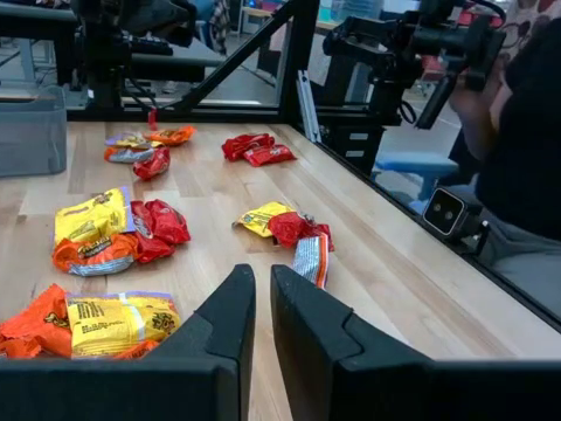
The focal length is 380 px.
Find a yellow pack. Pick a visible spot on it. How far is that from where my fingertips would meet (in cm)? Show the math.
Where the fingertips would meet: pixel (263, 280), depth ≈ 11.0 cm
Yellow pack: pixel (94, 220), depth ≈ 34.9 cm
Ahead = object depth − fingertip depth = 34.9 − 11.0 = 23.9 cm
Right of the fingertips ≈ -13.5 cm
Down from the fingertips ≈ -1.3 cm
Distance = √(ahead² + right² + down²) = √(23.9² + (-13.5)² + (-1.3)²) = 27.5 cm
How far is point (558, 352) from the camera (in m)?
0.299
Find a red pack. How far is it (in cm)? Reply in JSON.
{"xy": [244, 142], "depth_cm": 59.3}
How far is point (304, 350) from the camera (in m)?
0.073
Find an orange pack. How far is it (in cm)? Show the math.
Location: (172, 138)
Opposite edges: (150, 140), (193, 134)
Apparent span = √((193 − 150)² + (140 − 134)²) = 43 px
Real span ≈ 6.9 cm
Distance from the camera = focal length × real span ÷ apparent span = 380 × 6.9 ÷ 43 = 61.0 cm
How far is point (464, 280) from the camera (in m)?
0.371
